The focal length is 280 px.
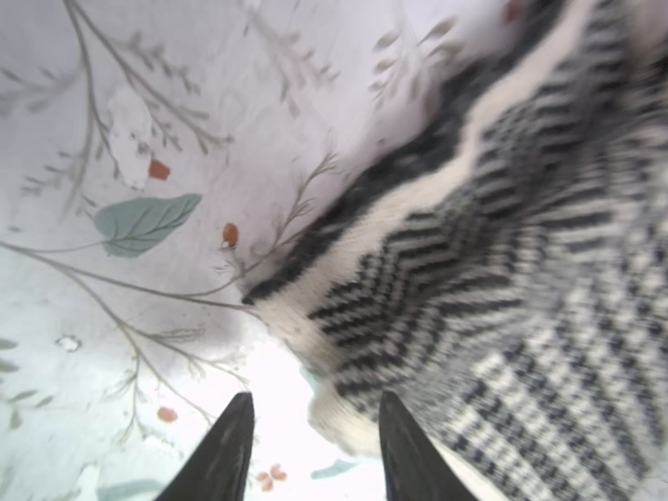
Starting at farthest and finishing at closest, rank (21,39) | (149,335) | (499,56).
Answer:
(499,56), (149,335), (21,39)

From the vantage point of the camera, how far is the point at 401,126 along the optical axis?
109 millimetres

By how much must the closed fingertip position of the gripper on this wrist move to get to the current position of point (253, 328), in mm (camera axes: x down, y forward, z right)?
(-22, 10, -27)

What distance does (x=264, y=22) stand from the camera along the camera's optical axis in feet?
0.281

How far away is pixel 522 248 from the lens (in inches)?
3.96

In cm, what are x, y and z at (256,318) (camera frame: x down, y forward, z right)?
(2.4, 10.5, -2.9)

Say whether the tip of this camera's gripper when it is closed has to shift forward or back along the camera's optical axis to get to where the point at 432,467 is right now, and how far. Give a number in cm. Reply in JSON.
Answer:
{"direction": "back", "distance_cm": 3.3}

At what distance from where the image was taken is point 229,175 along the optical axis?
0.300 ft

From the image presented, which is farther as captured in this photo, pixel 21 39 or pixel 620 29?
pixel 620 29

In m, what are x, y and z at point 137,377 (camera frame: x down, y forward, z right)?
(0.041, 0.094, -0.068)

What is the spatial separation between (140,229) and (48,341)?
0.139ft

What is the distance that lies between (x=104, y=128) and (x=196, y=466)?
0.087 m

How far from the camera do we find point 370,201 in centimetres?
10.4

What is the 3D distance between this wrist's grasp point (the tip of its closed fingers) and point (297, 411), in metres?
0.031

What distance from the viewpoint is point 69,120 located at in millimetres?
74

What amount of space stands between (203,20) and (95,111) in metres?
0.039

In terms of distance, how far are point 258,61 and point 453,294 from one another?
0.099m

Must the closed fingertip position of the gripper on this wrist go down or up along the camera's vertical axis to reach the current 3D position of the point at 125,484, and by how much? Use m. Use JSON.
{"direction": "down", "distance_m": 0.032}

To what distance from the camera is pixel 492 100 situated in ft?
0.355

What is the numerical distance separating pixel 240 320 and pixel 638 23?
0.195m

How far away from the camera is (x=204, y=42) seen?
0.266ft

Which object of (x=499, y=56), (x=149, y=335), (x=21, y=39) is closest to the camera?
(x=21, y=39)

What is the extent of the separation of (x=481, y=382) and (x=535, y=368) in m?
0.024

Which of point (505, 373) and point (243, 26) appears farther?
point (505, 373)

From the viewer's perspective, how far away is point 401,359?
0.339ft

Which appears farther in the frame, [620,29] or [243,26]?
[620,29]

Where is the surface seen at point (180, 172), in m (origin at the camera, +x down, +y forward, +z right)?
(-0.023, 0.086, -0.048)
